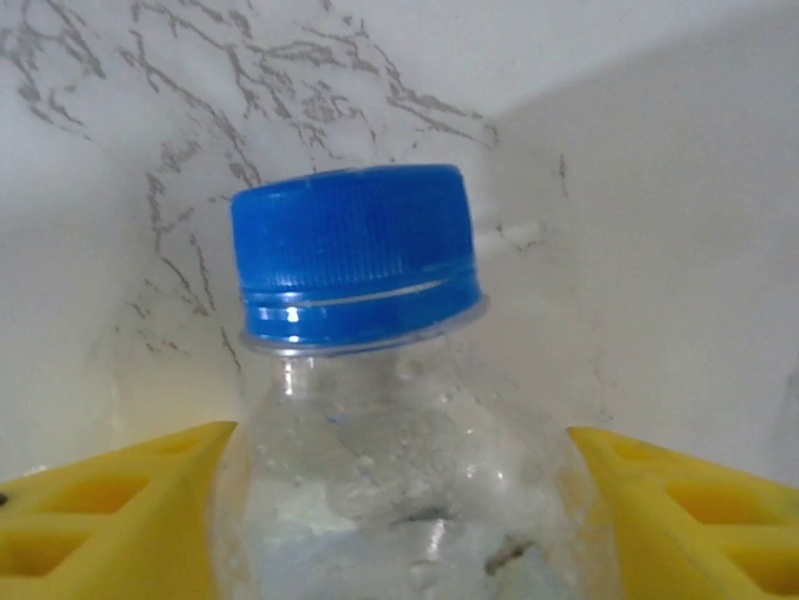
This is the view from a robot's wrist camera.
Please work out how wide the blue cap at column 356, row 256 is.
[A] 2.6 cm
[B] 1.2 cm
A
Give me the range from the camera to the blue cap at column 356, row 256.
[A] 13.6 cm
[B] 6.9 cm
B
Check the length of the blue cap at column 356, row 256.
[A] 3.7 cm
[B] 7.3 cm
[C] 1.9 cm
A
